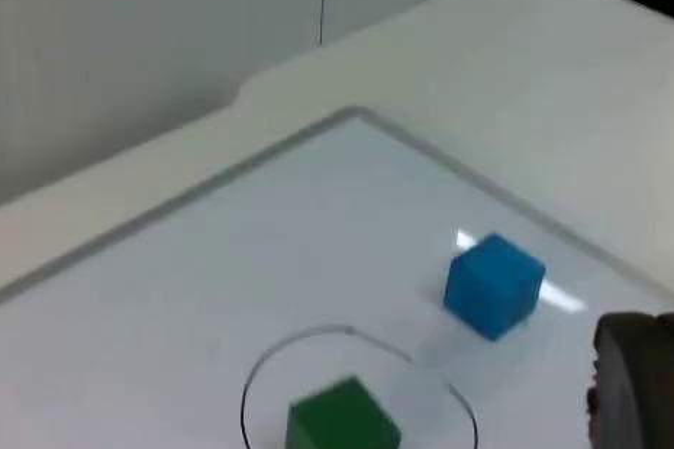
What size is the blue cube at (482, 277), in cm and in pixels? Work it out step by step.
Real size: about 6.8 cm
Edges: (456, 258), (529, 312)
Size in the image = sqrt((529 - 456)^2 + (312 - 258)^2) = 91 px
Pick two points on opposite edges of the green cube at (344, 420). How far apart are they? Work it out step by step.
Real size: about 6.1 cm
Edges: (289, 420), (392, 420)
Size in the image = 392 - 289 = 103 px
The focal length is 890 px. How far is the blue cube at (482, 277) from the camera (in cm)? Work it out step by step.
Depth = focal length * real size / size in the image = 890 * 6.8 / 91 = 66.5 cm
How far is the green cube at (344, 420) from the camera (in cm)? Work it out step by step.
Depth = focal length * real size / size in the image = 890 * 6.1 / 103 = 52.7 cm
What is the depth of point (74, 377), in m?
0.599
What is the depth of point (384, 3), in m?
1.055
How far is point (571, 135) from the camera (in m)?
0.858
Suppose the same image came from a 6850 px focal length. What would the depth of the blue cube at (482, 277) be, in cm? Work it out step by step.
Depth = focal length * real size / size in the image = 6850 * 6.8 / 91 = 511.9 cm
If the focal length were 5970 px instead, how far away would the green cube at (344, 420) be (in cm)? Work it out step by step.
Depth = focal length * real size / size in the image = 5970 * 6.1 / 103 = 353.6 cm
